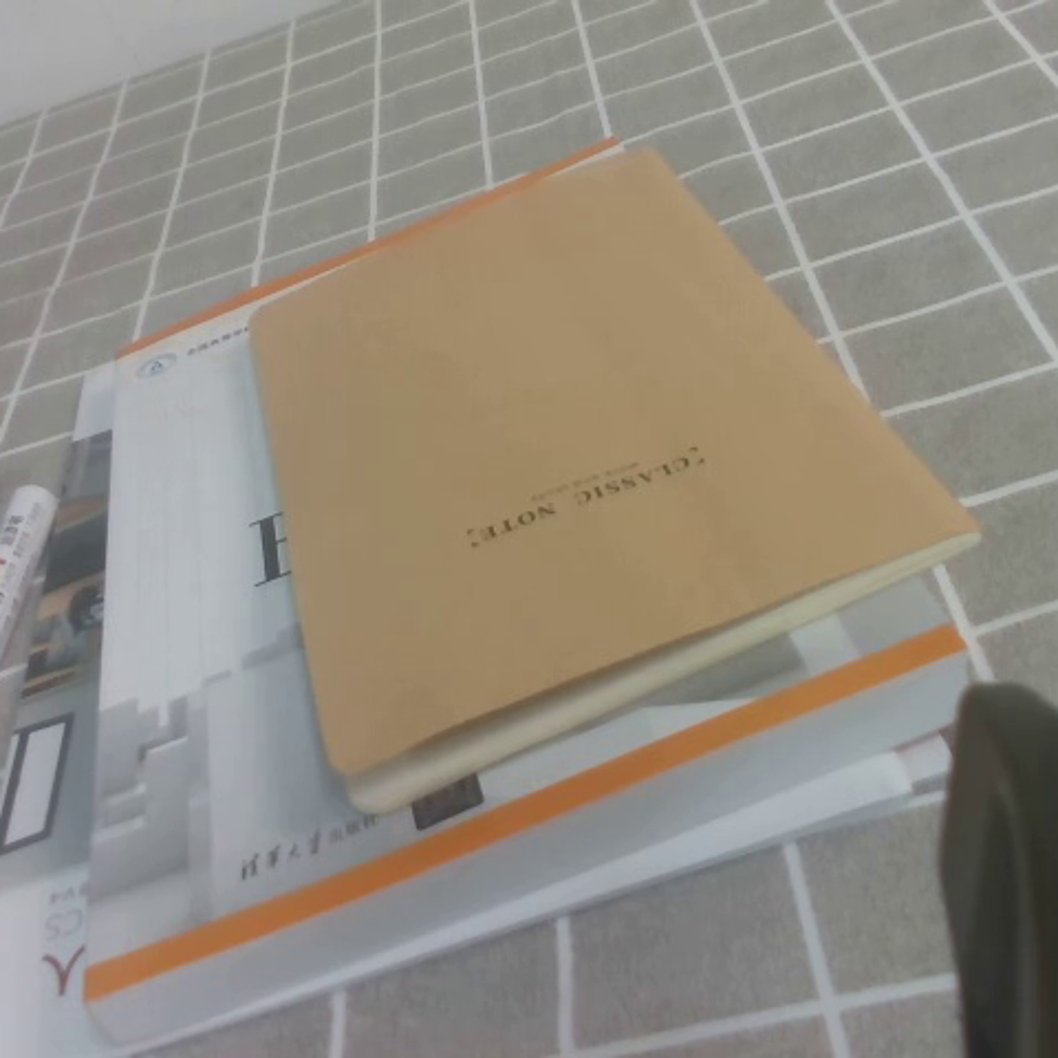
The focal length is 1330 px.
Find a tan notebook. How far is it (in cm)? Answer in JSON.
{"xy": [580, 472], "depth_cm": 33.0}
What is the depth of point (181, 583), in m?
0.37
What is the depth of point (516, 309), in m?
0.40
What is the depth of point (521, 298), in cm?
40.4
